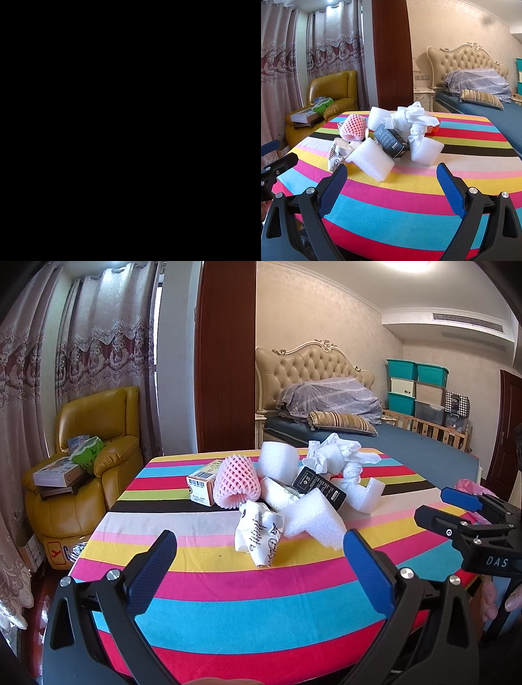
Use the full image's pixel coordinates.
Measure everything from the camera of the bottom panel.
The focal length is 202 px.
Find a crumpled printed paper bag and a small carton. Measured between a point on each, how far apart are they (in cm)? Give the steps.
Crumpled printed paper bag: pixel (259, 538), depth ≈ 23.0 cm
Small carton: pixel (202, 486), depth ≈ 35.3 cm
Offset across the image ≈ 11.7 cm
Depth offset = 35.3 − 23.0 = 12.3 cm
Total distance = √(offset across the image² + depth offset²) = √(11.7² + 12.3²) = 17.0 cm
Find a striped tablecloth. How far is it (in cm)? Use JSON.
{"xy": [229, 600], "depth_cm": 19.5}
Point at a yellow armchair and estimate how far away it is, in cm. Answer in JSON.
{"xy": [117, 456], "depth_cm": 90.1}
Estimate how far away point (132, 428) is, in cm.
136.7
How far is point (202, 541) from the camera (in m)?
0.283
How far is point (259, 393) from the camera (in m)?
2.066
